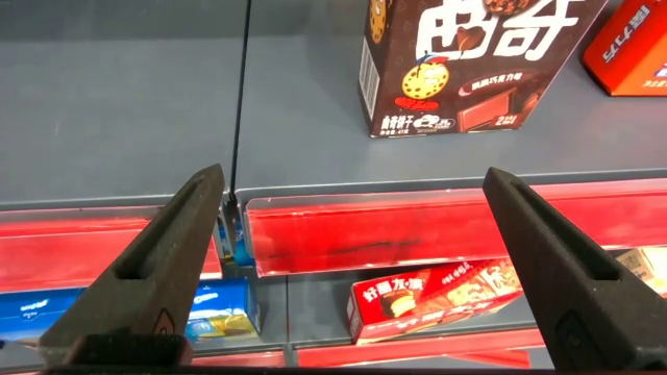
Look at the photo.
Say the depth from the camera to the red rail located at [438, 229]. 17.5 centimetres
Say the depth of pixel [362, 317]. 41.3 centimetres
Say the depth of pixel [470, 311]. 45.9 centimetres
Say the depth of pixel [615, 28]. 20.5 centimetres
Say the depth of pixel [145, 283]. 7.1 centimetres
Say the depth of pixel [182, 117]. 19.4 centimetres
